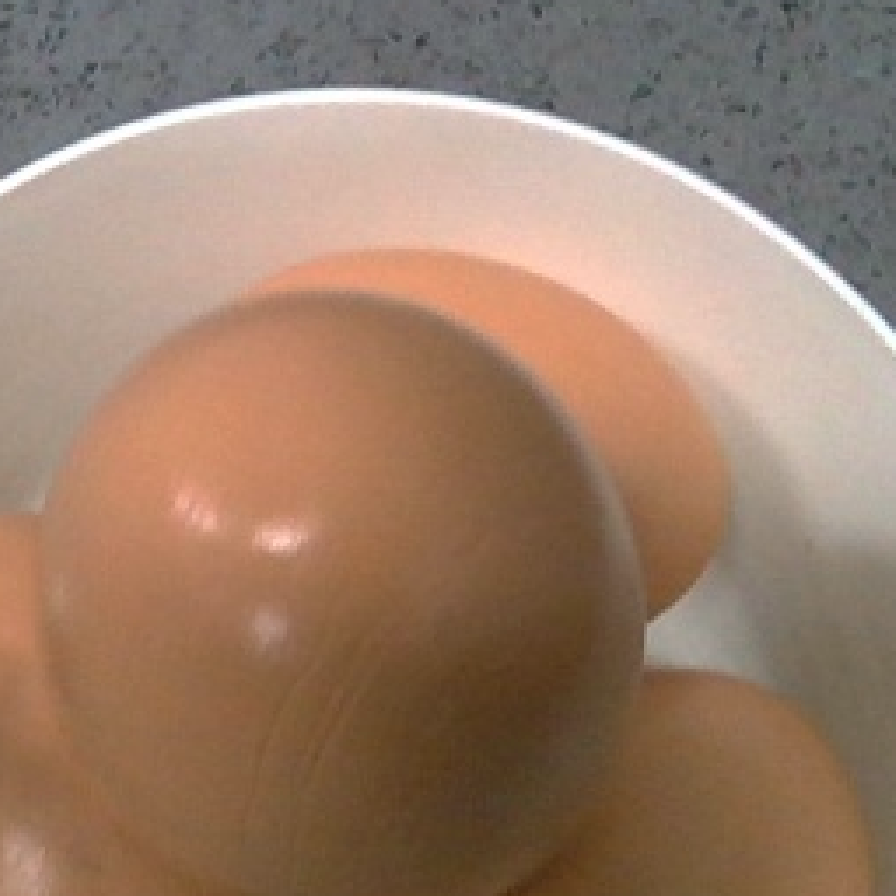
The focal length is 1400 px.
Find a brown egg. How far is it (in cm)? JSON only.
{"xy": [341, 642], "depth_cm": 8.0}
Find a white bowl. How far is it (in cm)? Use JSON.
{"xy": [869, 589], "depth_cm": 12.6}
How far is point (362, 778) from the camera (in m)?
0.083
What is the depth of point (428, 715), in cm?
8.1
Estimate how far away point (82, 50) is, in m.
0.196
